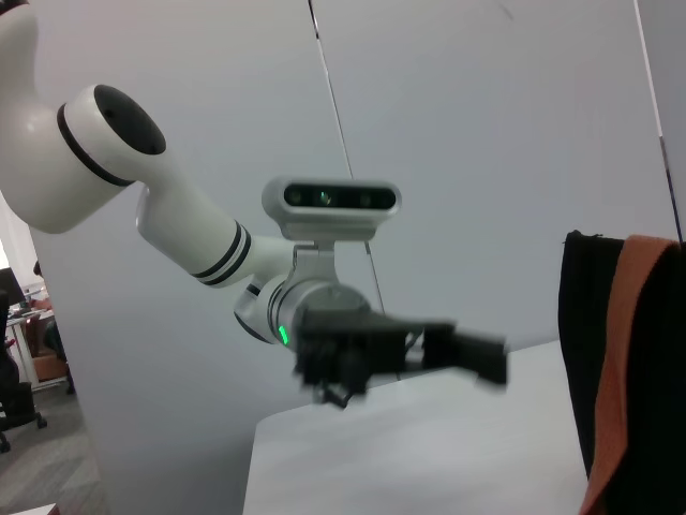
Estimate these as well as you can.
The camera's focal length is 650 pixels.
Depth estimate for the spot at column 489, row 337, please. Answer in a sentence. The spot at column 489, row 337 has a depth from the camera of 33 inches.
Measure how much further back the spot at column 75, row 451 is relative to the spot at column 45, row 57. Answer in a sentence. Taking the spot at column 45, row 57 as the reference, the spot at column 75, row 451 is farther away by 70 inches.
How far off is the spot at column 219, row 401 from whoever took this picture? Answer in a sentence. The spot at column 219, row 401 lies at roughly 32 inches from the camera.
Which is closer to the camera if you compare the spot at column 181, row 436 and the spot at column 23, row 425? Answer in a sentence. The spot at column 181, row 436 and the spot at column 23, row 425 differ in depth, and the closer of them is the spot at column 181, row 436.
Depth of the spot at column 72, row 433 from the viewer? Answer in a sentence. The spot at column 72, row 433 appears at a camera distance of 108 inches.
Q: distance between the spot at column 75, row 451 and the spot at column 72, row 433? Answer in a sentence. Measured in 3D, the distance from the spot at column 75, row 451 to the spot at column 72, row 433 is 9 inches.
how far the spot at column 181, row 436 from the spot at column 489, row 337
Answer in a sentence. In the real scene, the spot at column 181, row 436 and the spot at column 489, row 337 are separated by 16 inches, point to point.
